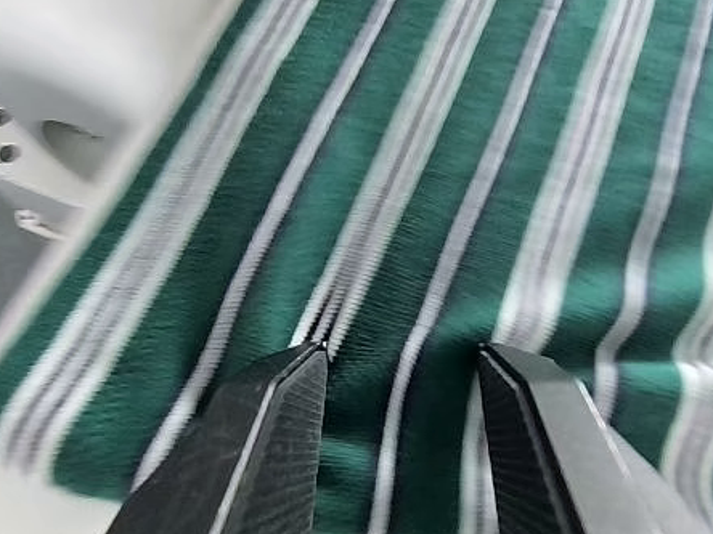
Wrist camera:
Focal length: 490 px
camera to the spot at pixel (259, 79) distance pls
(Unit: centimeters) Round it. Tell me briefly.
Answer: Depth: 12 centimetres.
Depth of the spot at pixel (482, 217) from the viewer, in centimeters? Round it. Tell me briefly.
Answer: Roughly 10 centimetres.
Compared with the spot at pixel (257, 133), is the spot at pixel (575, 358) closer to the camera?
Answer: yep
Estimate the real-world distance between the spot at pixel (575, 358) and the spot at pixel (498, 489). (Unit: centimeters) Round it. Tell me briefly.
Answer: 3 centimetres
